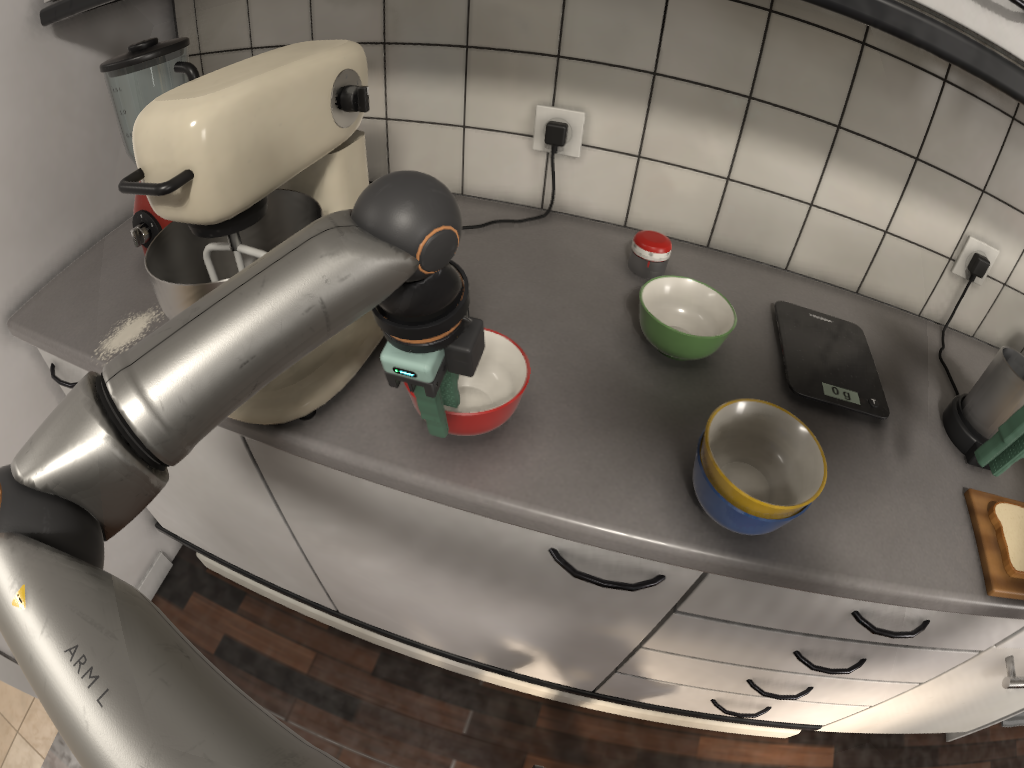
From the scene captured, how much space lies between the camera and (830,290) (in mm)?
847

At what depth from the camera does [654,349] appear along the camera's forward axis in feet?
2.245

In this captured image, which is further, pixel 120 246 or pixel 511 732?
pixel 511 732

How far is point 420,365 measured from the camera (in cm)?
36.0

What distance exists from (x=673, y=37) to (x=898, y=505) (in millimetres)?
731

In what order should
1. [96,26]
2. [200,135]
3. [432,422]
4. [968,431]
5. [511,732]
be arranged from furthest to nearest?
[511,732], [96,26], [968,431], [432,422], [200,135]

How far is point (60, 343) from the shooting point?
61.9cm

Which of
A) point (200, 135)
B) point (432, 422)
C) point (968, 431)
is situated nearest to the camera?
point (200, 135)

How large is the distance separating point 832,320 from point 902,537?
38.8 centimetres

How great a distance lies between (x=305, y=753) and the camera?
13.4 cm

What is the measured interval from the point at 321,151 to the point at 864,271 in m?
0.913

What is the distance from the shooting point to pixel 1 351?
0.664 meters

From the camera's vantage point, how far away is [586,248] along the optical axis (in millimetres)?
855

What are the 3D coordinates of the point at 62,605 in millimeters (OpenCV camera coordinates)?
(-172, 85, 139)

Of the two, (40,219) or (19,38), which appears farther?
(40,219)

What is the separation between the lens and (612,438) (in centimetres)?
57.3

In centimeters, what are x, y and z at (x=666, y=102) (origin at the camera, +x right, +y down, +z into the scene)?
(24.7, -45.1, 74.3)

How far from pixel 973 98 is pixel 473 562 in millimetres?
1067

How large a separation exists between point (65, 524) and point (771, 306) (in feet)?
2.938

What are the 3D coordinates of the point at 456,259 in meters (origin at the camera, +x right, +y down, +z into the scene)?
(-0.086, -0.193, 0.803)

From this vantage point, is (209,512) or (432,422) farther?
(209,512)

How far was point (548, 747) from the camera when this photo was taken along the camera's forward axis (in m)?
1.057

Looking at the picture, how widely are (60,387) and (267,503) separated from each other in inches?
23.48
